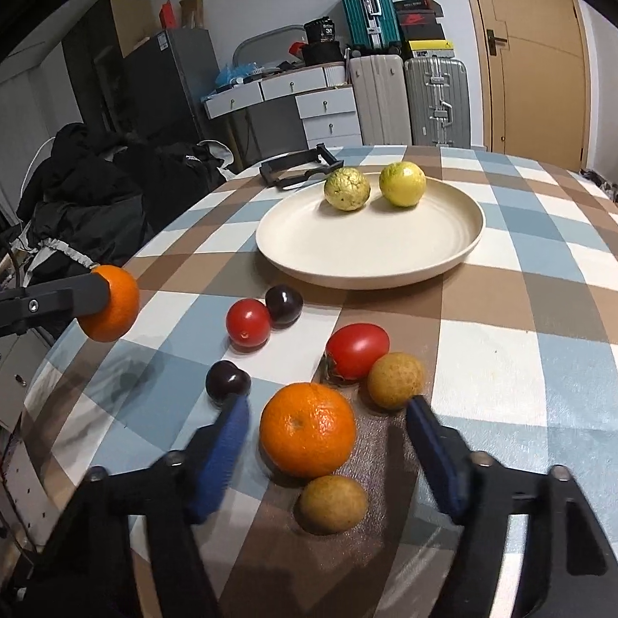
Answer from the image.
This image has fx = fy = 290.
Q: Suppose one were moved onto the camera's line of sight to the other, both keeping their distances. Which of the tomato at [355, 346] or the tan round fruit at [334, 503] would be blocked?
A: the tomato
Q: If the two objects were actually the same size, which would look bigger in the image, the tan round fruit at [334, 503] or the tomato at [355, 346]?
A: the tan round fruit
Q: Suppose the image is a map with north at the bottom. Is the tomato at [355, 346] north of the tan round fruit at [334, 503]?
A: no
